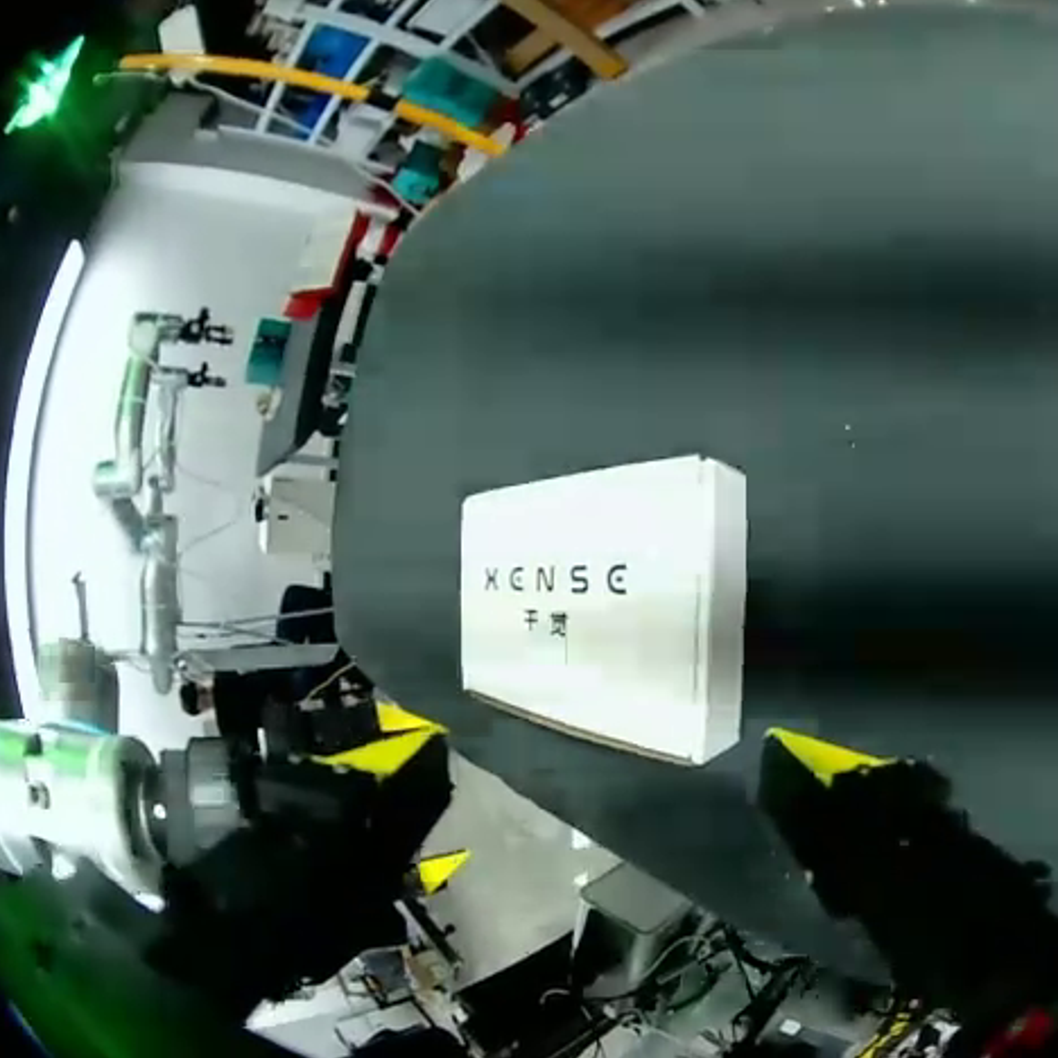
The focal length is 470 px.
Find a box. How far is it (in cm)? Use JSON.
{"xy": [611, 600], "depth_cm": 24.4}
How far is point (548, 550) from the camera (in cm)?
27.9
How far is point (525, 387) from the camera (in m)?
0.37
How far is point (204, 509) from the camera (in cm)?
219.1
